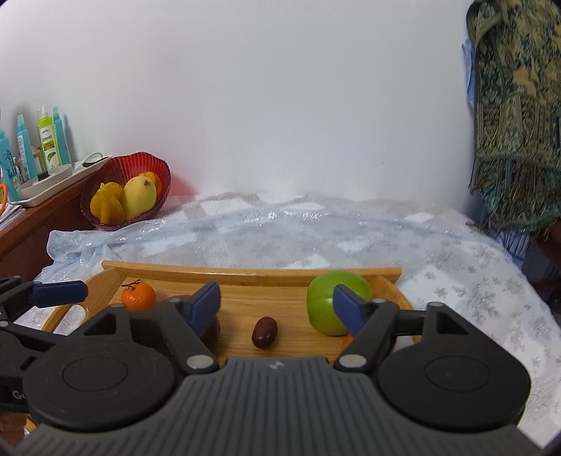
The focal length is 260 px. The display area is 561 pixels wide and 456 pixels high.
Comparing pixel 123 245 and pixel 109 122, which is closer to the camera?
pixel 123 245

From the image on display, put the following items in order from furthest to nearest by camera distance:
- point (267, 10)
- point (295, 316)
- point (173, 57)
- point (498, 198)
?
1. point (173, 57)
2. point (267, 10)
3. point (498, 198)
4. point (295, 316)

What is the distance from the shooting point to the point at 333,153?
556mm

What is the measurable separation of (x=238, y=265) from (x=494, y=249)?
424 millimetres

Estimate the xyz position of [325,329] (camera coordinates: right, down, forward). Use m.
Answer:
(0.040, 0.089, 0.206)

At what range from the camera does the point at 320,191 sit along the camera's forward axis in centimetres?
60.2

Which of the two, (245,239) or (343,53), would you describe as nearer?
(245,239)

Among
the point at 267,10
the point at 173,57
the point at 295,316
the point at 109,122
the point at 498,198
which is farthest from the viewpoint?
the point at 109,122

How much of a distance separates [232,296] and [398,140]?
47.9 centimetres

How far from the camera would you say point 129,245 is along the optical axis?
38.5 centimetres

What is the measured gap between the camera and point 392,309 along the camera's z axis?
3.38 inches

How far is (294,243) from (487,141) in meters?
0.482

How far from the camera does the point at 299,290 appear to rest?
275 mm

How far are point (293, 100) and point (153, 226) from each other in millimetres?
377

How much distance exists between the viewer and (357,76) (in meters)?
0.465

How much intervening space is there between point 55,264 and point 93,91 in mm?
504

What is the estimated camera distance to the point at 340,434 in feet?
0.113

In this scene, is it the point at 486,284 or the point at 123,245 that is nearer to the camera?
the point at 486,284

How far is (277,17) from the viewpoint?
0.422 metres

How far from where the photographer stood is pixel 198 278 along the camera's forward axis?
0.290 m

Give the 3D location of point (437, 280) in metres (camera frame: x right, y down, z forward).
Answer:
(0.201, 0.071, 0.281)

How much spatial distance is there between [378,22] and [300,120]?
0.290 meters

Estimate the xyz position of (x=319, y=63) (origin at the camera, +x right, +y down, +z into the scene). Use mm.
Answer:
(85, -333, 464)
